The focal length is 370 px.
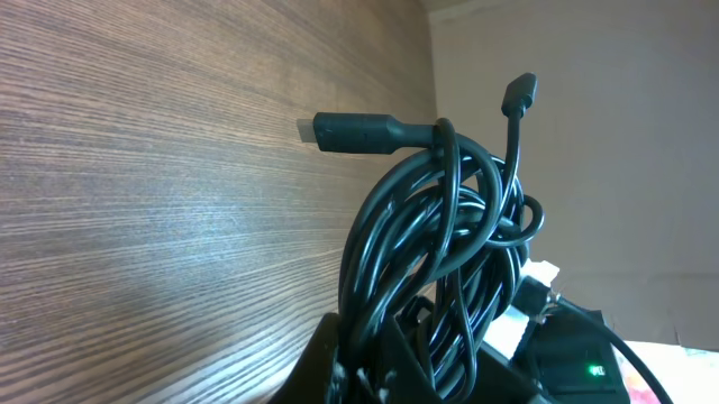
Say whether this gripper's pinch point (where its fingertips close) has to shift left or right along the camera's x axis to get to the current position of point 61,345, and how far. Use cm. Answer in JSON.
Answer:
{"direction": "left", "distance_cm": 17.0}

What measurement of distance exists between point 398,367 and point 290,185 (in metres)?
0.341

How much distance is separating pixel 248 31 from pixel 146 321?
27.1 centimetres

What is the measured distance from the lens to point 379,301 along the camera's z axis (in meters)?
0.090

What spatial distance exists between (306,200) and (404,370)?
36.0cm

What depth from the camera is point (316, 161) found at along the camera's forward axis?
1.436ft

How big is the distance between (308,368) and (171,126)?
26.4 centimetres

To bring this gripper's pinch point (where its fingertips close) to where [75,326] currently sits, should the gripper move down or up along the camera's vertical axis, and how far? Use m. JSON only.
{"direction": "down", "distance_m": 0.039}

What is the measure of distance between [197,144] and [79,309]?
14.1 centimetres

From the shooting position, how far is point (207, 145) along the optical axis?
0.988 ft

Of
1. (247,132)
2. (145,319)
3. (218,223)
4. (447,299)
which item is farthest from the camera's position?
(247,132)

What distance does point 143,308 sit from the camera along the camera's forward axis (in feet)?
0.810

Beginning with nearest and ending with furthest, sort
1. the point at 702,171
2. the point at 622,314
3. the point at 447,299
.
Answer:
the point at 447,299 < the point at 702,171 < the point at 622,314

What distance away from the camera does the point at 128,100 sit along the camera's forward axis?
0.812ft

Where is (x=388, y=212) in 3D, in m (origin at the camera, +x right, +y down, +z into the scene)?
(0.008, 0.003, 0.100)

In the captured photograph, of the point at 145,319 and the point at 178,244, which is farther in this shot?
the point at 178,244

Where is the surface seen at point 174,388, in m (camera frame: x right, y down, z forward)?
(-0.135, 0.135, 0.262)

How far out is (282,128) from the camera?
38.7 centimetres

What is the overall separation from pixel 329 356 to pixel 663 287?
88.8 cm

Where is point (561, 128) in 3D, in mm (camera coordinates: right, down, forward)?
(434, -162, 782)

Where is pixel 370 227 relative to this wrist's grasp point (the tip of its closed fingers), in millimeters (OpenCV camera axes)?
(4, -27, 2)

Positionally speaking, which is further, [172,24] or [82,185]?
[172,24]

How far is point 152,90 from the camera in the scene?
10.32 inches

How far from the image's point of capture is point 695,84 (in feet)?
2.185

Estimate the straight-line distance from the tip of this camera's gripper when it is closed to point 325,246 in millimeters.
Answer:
351

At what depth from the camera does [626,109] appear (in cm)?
72.2

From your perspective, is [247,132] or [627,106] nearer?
[247,132]
